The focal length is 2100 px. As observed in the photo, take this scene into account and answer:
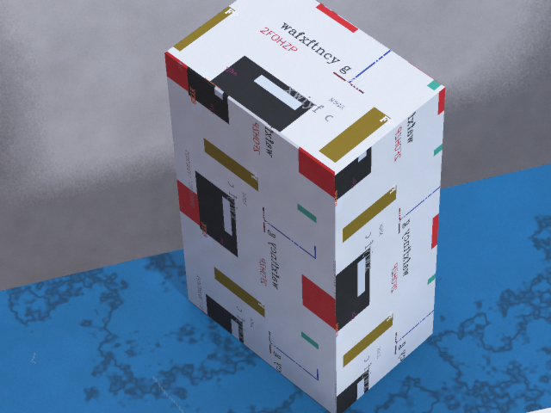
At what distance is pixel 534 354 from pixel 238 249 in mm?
147

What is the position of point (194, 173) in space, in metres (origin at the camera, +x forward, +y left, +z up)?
(0.877, 0.034, 0.014)

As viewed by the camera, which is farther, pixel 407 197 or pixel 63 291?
pixel 63 291

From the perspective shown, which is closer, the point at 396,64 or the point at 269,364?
the point at 396,64

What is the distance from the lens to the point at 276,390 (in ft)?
3.039

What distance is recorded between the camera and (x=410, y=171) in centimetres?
83.5

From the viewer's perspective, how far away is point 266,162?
2.703 feet

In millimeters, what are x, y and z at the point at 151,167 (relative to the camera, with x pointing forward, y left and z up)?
(1333, 78, 25)

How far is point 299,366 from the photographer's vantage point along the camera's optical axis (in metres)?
0.913

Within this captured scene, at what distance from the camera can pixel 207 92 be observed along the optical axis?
826 millimetres

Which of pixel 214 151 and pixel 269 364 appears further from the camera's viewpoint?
pixel 269 364

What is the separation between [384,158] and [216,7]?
446 millimetres

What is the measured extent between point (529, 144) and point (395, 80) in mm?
614

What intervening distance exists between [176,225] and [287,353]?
478mm

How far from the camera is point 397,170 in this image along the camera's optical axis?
82.7 centimetres

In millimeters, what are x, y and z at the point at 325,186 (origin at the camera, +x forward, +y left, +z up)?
(800, -19, 8)

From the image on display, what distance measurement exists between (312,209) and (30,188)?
20.66 inches

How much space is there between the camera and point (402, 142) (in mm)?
816

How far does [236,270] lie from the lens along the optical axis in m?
0.902

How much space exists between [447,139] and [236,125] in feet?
1.911

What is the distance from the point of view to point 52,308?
95.8cm
